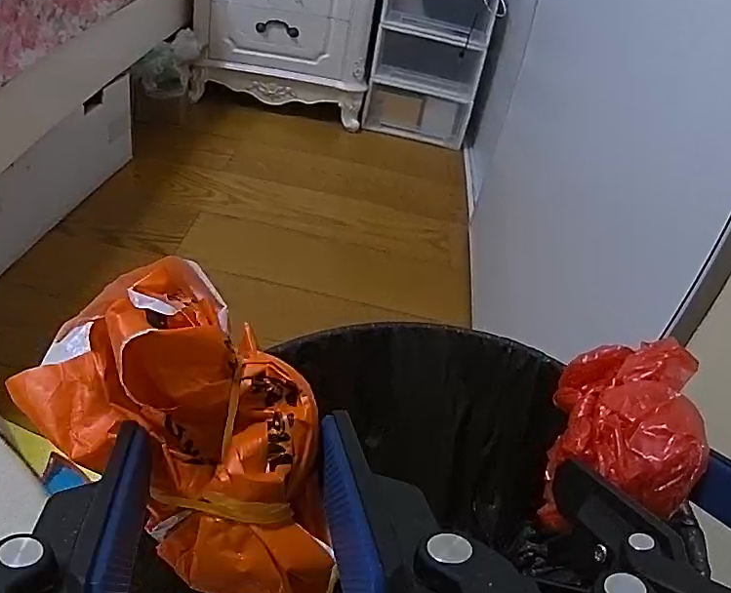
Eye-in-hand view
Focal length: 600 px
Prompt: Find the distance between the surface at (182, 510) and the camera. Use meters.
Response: The surface at (182, 510) sits about 0.108 meters away.

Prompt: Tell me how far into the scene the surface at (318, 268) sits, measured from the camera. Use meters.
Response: Roughly 1.242 meters.

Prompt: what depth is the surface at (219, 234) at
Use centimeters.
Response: 125.7 centimeters.

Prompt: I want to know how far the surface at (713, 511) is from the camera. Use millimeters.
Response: The surface at (713, 511) sits about 154 millimeters away.

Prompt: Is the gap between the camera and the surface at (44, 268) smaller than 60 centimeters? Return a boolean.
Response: False

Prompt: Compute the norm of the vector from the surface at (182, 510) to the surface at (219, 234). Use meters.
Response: About 1.195 meters apart.

